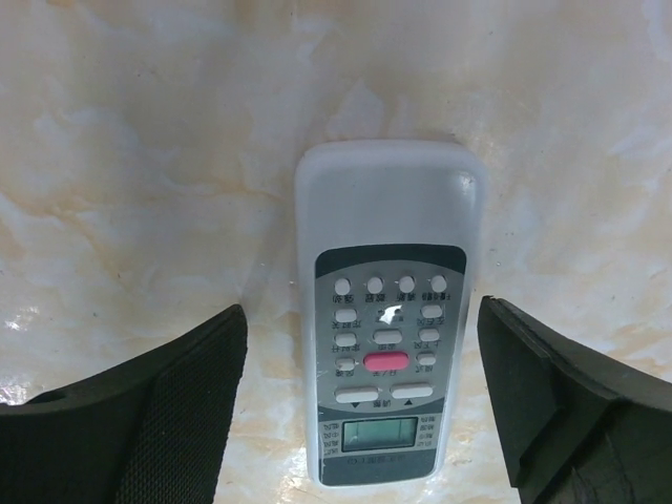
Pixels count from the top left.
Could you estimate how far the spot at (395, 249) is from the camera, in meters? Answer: Its depth is about 0.129 m.
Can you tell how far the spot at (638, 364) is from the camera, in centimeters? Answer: About 18.0 cm.
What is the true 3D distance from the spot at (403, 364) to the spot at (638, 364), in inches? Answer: Somewhere around 4.4 in.
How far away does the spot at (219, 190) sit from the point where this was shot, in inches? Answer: It's 5.3 in away.
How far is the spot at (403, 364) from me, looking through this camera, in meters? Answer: About 0.146 m.
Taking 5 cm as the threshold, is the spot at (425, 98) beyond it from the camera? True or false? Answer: True.
